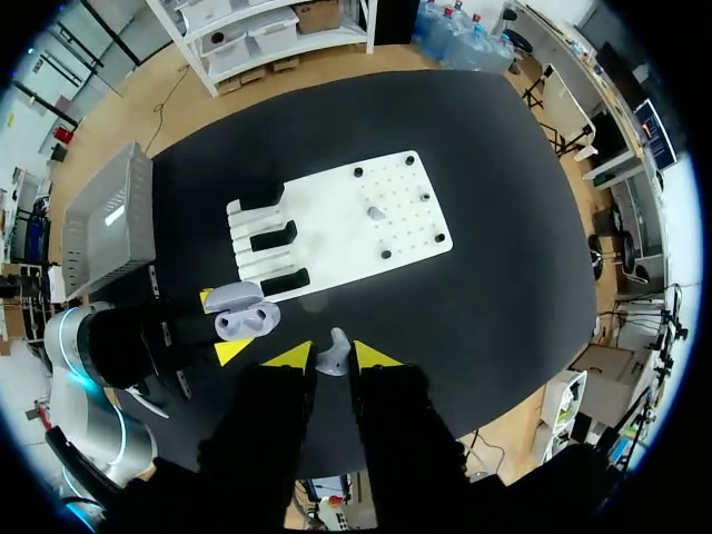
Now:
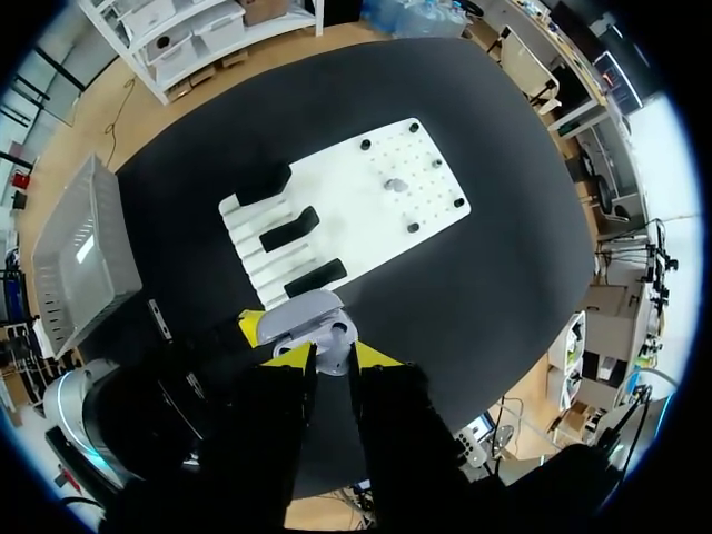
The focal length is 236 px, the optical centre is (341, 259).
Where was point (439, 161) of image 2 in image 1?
[427, 196]
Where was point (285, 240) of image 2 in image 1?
[271, 245]
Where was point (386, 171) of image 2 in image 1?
[373, 199]
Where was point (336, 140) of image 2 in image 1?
[335, 165]
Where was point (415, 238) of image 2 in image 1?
[387, 264]
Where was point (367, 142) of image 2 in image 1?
[360, 170]
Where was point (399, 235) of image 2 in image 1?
[372, 259]
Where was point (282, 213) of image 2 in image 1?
[274, 221]
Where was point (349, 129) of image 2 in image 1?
[351, 155]
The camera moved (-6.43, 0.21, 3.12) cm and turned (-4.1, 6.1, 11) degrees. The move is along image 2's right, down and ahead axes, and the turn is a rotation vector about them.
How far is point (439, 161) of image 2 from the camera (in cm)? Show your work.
In image 1: (427, 196)
Lens distortion: too large to triangulate
Depth ≈ 27.3 cm
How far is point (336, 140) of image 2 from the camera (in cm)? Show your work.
In image 1: (335, 165)
Lens distortion: too large to triangulate
Depth ≈ 27.8 cm
